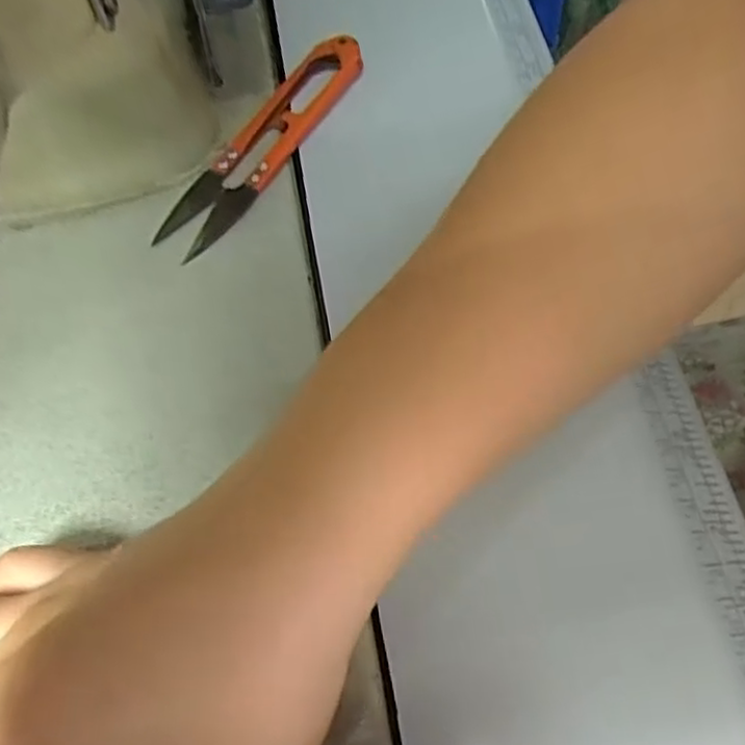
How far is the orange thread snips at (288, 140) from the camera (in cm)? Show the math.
Opposite edges: (345, 34), (162, 241)
Actual size ≈ 10.9 cm
Apparent size = √((345 - 162)² + (241 - 34)²) = 276 px
Focal length ≈ 750 px
Depth = focal length · actual size / apparent size = 750 · 10.9 / 276 = 29.6 cm
